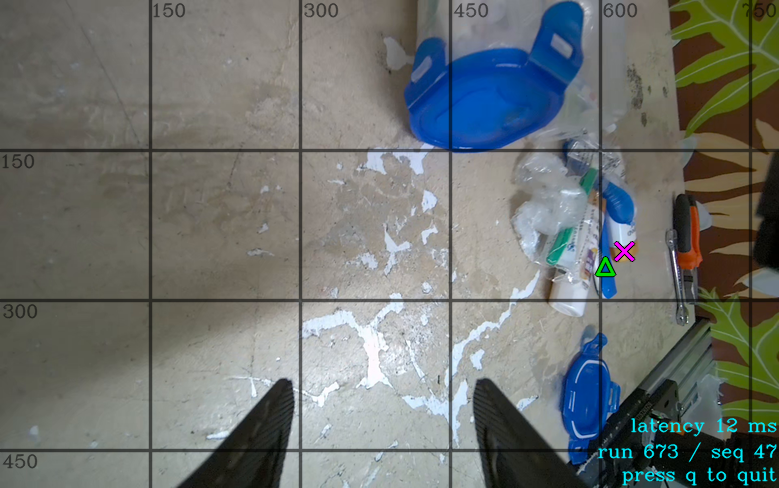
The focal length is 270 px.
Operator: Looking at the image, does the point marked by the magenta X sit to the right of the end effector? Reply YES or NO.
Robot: YES
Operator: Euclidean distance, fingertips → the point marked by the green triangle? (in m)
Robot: 0.334
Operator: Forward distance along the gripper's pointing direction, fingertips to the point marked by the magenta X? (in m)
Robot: 0.207
